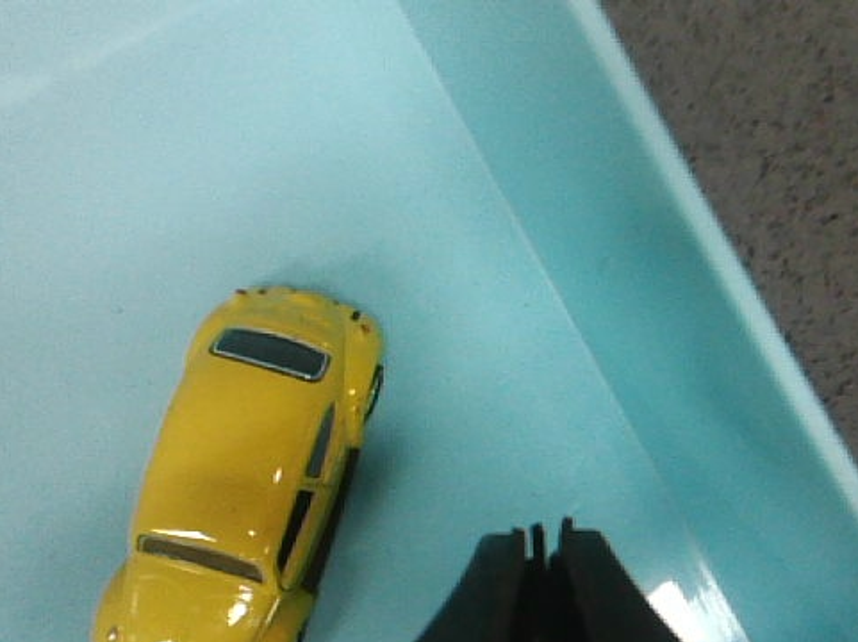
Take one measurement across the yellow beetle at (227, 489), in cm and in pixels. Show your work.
Real span ≈ 4.4 cm
Opposite edges: (151, 463), (326, 524)
Span in pixels = √((326 - 151)² + (524 - 463)²) = 185 px
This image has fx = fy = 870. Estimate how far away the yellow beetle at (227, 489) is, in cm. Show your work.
Distance = focal length × real span / span in pixels = 870 × 4.4 / 185 = 20.7 cm
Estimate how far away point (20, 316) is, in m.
0.238
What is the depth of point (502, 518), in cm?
24.0
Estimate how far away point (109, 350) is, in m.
0.238
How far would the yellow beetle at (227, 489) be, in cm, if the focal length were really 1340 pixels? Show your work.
Distance = focal length × real span / span in pixels = 1340 × 4.4 / 185 = 31.9 cm
